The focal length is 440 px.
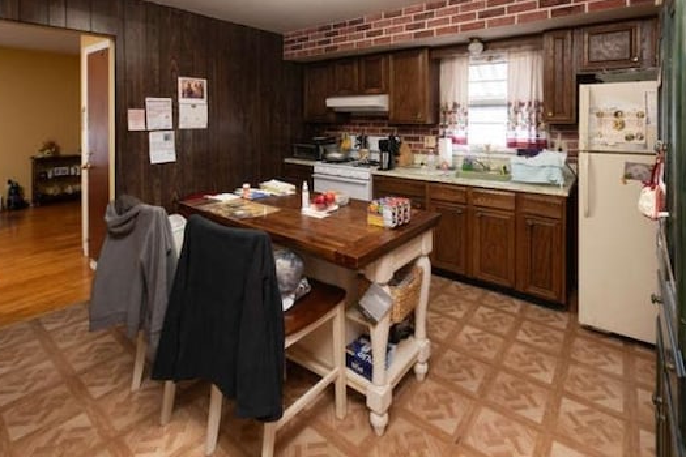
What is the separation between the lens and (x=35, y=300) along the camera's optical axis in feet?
11.4

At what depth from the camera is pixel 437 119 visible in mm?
4265

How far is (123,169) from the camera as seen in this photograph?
374 cm

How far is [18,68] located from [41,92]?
0.40 m

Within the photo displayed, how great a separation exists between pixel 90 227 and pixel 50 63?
14.1 feet

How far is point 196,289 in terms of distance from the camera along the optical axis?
1714 mm

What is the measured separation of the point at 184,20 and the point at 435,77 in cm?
233

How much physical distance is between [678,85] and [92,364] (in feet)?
9.55

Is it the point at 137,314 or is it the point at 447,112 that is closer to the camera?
the point at 137,314

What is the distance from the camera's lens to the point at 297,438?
1.93 meters

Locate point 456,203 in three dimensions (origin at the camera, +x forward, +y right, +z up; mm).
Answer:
(3678, 961, 214)

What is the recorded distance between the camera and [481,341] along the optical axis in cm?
277

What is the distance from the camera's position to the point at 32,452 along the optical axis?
1.87 meters

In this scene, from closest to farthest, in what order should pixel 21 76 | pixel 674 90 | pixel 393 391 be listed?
1. pixel 674 90
2. pixel 393 391
3. pixel 21 76

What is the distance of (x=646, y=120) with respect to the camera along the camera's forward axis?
2.44 metres

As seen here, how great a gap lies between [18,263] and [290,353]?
11.8ft

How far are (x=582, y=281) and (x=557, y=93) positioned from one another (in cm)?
145

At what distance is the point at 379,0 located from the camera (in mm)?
3579

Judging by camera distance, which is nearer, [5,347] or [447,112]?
[5,347]

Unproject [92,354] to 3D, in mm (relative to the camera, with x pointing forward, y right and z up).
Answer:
(2674, -1494, -754)

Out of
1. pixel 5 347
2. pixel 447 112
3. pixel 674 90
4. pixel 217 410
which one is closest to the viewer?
pixel 674 90

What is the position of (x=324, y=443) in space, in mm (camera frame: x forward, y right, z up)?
(1896, -77, -929)

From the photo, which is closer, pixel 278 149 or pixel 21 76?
pixel 278 149
